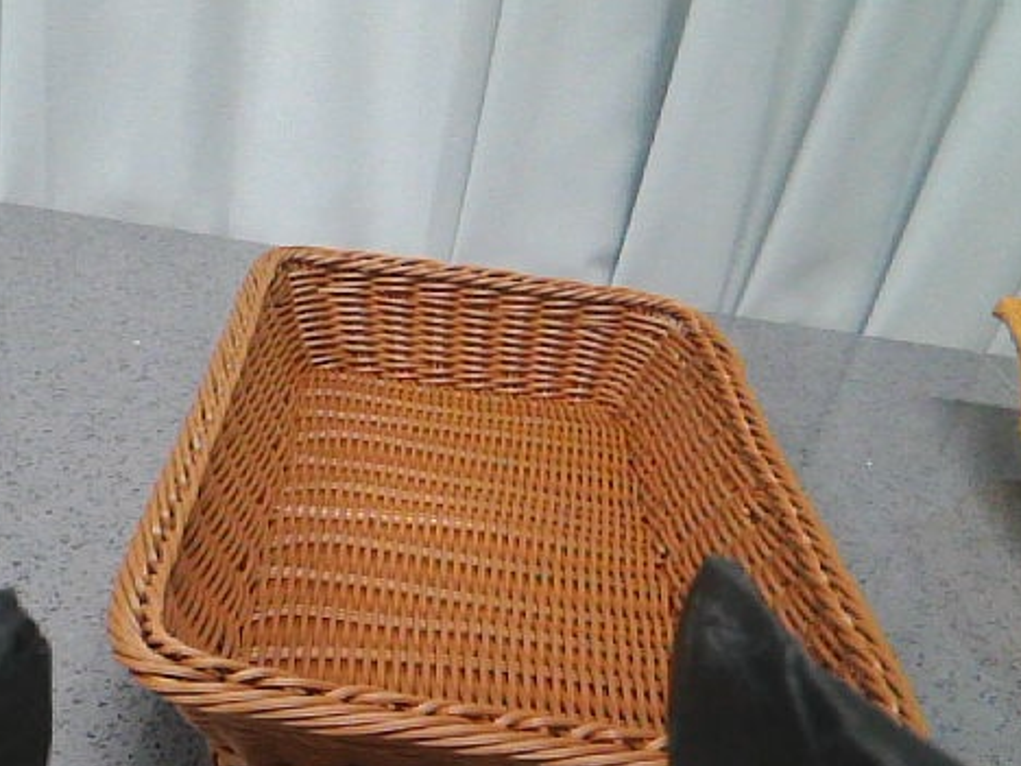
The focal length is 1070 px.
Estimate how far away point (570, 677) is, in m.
0.392
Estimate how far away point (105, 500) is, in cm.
46.0
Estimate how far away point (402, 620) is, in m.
0.406
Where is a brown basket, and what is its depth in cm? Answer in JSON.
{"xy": [494, 531], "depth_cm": 46.6}
